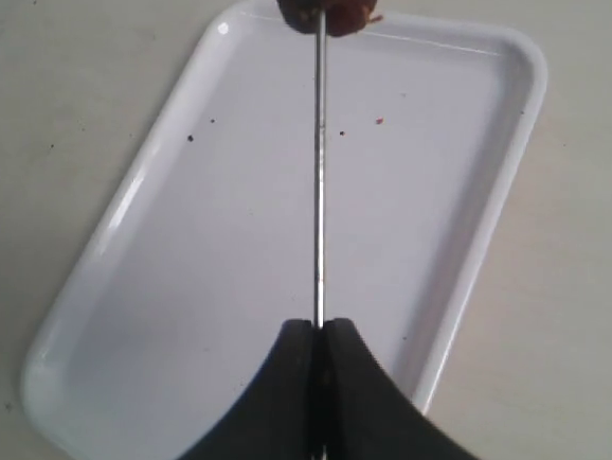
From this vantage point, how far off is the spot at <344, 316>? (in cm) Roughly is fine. 23
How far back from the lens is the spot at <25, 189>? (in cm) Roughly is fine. 33
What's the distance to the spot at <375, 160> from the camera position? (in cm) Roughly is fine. 25
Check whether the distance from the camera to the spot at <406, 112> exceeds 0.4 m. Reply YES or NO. NO
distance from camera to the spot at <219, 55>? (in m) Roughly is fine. 0.31
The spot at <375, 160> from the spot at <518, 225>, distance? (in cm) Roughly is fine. 7
